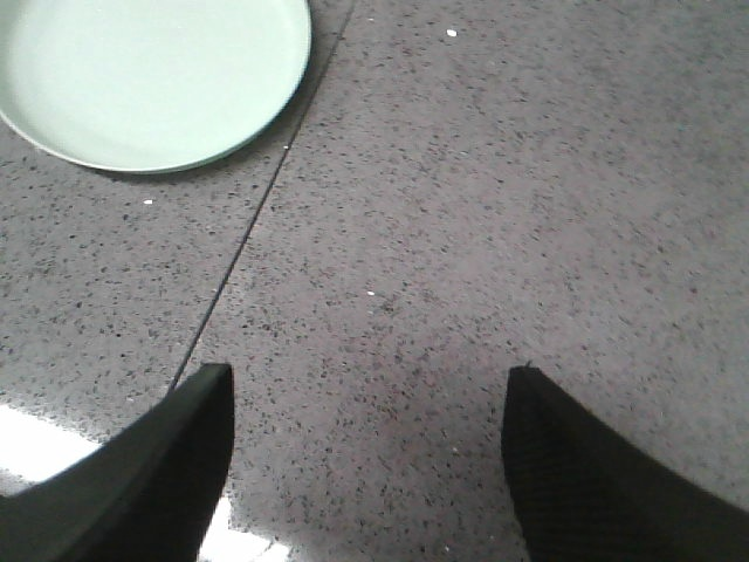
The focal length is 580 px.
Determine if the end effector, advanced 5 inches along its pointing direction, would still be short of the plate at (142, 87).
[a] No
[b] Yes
b
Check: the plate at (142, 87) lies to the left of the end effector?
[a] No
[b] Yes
b
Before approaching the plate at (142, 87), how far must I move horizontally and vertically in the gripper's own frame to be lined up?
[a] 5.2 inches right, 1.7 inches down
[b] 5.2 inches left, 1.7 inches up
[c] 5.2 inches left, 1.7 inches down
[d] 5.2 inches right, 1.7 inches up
b
